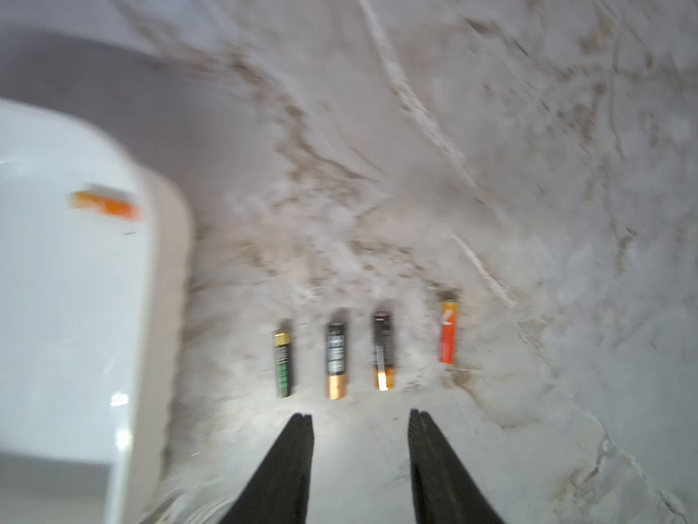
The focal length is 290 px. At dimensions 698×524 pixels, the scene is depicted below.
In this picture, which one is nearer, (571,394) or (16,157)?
(16,157)

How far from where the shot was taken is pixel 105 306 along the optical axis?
0.671ft

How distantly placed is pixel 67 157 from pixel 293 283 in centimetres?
15.8

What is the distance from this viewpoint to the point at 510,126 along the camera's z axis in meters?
0.204

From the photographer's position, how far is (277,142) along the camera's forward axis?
0.663 ft

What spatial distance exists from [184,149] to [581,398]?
338mm

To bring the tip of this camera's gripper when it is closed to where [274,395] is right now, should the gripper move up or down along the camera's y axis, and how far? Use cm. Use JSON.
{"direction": "down", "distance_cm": 4.0}

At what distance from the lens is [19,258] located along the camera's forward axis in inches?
7.91

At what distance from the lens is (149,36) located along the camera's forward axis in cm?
19.4

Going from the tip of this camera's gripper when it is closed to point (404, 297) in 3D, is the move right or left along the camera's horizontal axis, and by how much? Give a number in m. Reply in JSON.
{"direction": "right", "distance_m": 0.036}

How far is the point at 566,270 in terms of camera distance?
0.214m

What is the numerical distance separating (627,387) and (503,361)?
0.106 metres

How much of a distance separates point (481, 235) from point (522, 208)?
0.036 meters

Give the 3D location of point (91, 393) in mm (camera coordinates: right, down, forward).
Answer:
(-176, 84, 209)

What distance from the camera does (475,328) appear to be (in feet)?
0.709

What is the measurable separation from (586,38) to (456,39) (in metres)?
0.095

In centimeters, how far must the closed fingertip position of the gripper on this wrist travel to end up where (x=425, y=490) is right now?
2.6

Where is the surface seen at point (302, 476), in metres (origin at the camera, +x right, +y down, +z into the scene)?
(-0.013, 0.056, 0.083)

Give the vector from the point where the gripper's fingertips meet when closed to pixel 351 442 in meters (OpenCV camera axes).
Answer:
(-0.003, 0.076, 0.125)

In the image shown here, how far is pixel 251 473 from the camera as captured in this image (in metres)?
0.221

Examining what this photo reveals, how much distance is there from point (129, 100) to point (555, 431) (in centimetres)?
37.8

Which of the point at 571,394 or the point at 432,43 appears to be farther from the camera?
the point at 571,394

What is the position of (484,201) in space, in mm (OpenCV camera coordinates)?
(98, -41, 208)

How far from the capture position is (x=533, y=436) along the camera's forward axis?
0.224 metres
